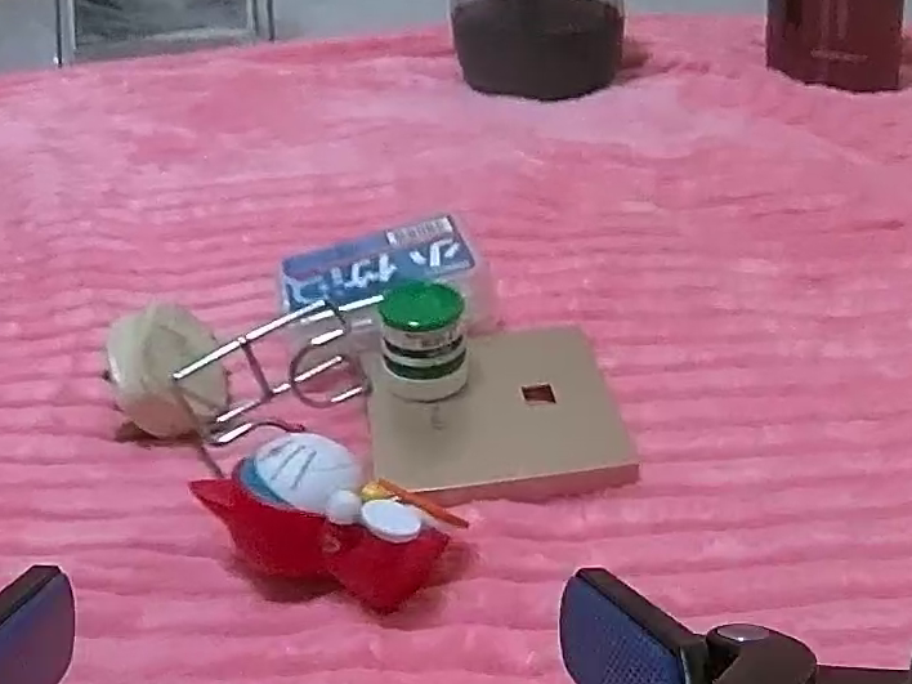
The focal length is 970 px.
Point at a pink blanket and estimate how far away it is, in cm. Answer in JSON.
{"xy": [902, 365], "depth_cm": 34.2}
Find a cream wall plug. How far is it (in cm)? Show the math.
Position in the image: (157, 365)
Edge pixels: (151, 302), (180, 440)
Size in the image = √((180 − 151)² + (440 − 302)²) = 141 px
Physical size ≈ 5.4 cm
Depth = focal length × physical size / size in the image = 970 × 5.4 / 141 = 37.1 cm
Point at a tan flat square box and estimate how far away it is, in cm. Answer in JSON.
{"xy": [515, 429], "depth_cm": 32.9}
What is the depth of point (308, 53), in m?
0.773
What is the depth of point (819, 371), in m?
0.347
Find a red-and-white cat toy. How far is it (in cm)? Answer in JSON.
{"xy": [329, 513], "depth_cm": 26.6}
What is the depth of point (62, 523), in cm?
32.8
